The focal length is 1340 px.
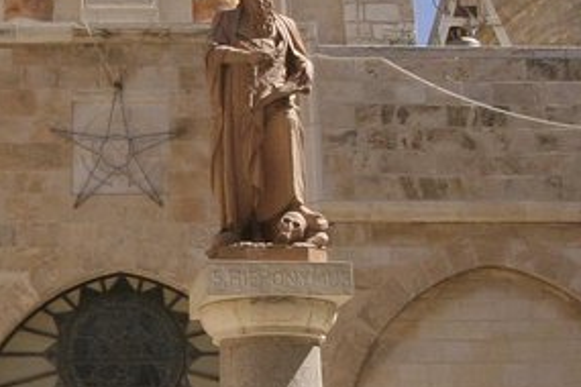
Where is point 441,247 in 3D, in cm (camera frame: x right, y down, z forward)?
(146, 53, 1333)

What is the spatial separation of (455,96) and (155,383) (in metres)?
4.16

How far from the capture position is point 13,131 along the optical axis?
13093 millimetres

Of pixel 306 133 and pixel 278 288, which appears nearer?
pixel 278 288

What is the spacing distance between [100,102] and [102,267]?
1696 millimetres

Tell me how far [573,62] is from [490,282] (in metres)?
2.46

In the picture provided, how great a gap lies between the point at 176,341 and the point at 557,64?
4794 millimetres

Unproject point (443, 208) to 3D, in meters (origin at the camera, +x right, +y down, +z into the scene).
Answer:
(1.48, 0.15, 13.31)

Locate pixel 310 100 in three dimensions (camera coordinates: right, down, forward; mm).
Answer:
(199, -927, 13500)

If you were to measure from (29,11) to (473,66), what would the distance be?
457cm

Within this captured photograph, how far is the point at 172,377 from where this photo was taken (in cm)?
1296

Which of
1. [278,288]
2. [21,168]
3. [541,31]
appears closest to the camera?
[278,288]

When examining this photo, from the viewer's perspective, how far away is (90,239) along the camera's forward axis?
42.3ft

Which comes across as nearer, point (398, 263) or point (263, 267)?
point (263, 267)

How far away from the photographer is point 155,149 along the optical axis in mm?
13210

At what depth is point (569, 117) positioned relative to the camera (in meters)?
13.8

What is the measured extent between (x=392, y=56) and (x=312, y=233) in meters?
6.25

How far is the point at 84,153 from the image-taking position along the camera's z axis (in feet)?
43.1

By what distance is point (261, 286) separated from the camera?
740 centimetres

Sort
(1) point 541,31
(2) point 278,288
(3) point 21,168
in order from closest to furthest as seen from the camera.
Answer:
(2) point 278,288, (3) point 21,168, (1) point 541,31

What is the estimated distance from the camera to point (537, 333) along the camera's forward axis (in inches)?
525

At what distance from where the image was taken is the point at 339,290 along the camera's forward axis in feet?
24.7

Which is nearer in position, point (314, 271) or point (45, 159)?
point (314, 271)
